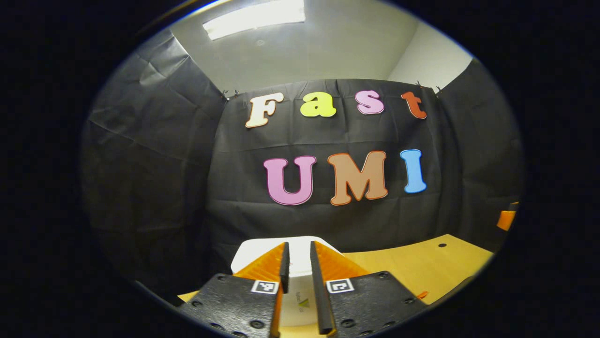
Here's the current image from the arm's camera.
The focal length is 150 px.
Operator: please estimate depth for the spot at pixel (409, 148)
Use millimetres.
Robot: Somewhere near 679 mm.
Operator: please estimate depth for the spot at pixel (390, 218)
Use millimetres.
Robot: Somewhere near 659 mm.
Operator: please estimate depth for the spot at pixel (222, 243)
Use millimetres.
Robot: Somewhere near 796 mm.
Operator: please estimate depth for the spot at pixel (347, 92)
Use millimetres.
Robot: Somewhere near 857 mm.
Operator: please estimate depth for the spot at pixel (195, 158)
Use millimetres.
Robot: Somewhere near 698 mm.
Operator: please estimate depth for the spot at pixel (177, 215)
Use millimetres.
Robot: Somewhere near 500 mm.
